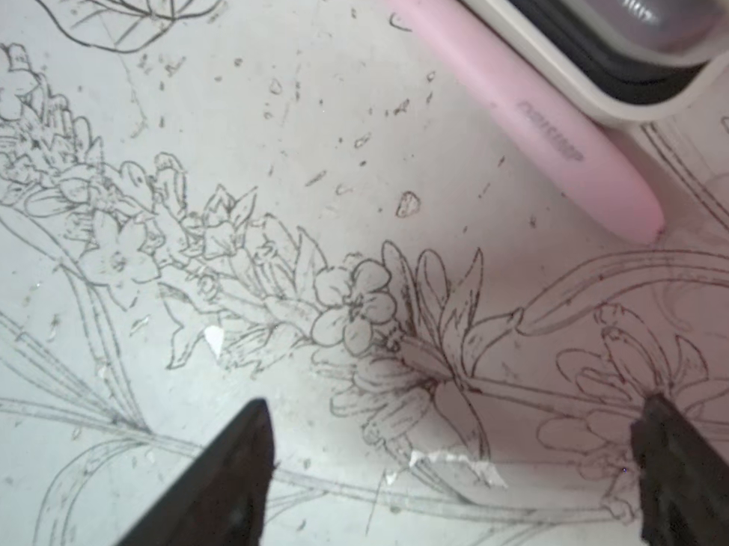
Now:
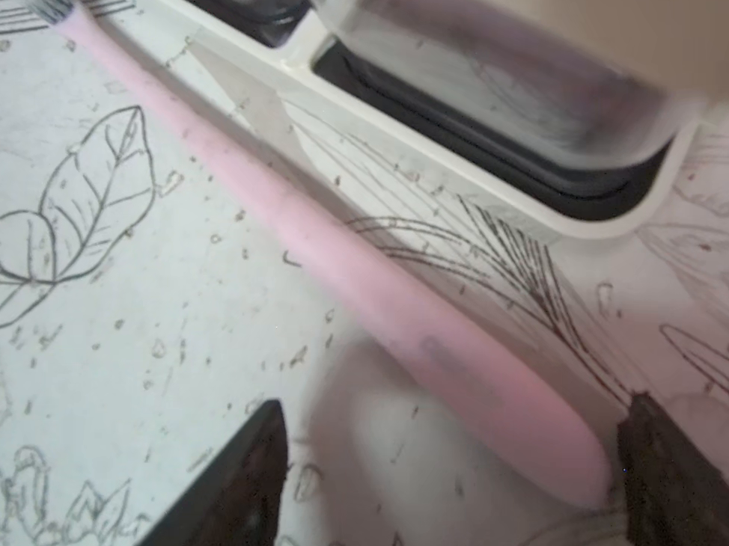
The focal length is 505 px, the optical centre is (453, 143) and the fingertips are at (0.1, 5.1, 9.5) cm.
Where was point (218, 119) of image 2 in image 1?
out of view
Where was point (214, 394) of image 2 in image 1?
[327, 129]
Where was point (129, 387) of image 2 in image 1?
[251, 116]
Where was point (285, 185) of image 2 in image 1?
out of view
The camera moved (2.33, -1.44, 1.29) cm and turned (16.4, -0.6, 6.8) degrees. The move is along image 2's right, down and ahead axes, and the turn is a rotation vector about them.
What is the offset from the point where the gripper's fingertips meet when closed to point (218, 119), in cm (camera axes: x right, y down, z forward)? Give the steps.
In image 1: out of view, so can't triangulate
Estimated depth: about 12.7 cm
Right of the camera = (x - centre x) * depth / focal length = (218 - 453) * 12.7 / 505 = -5.9 cm
Down from the camera = (y - centre y) * depth / focal length = (119 - 143) * 12.7 / 505 = -0.6 cm
Offset = (right, down, depth) - fingertips = (-5.9, -0.6, 12.7) - (0.1, 5.1, 9.5) = (-6.0, -5.7, 3.2) cm
Is that point where the fingertips would close? no
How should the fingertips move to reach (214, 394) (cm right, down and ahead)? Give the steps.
In image 1: (327, 129)
Lens distortion: small
With the camera's turn undone = (327, 129) rotated by (-16.4, 0.6, -6.8) degrees = (336, 292)
Shift in x = 336 - 214 = 122 px
Pixels from centre = 336 - 453 = -117 px
Depth = (focal length * move right - pixels from centre * move ahead) / shift = (505 * 2.33 - (-117) * 1.29) / 122 = (1176.65 - (-150.93)) / 122 = 1327.58 / 122 = 10.9 cm
Right of the camera: about -5.1 cm
Down from the camera: about 5.1 cm
Offset = (right, down, depth) - fingertips = (-5.1, 5.1, 10.9) - (0.1, 5.1, 9.5) = (-5.2, 0.0, 1.4) cm
Is that point where the fingertips would close? no
